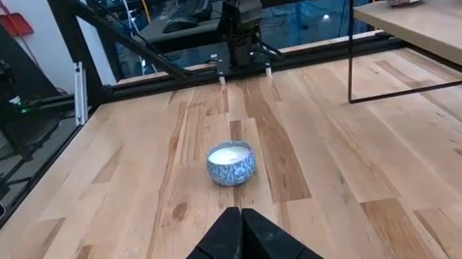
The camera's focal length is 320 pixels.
Give me the width of the patterned candle bowl near [231, 160], please. Report lengths in cm. Roughly is fine. 6 centimetres
How far does the patterned candle bowl near [231, 160] lie from the point of view of this shot (cm)? Roughly is fine. 40 centimetres
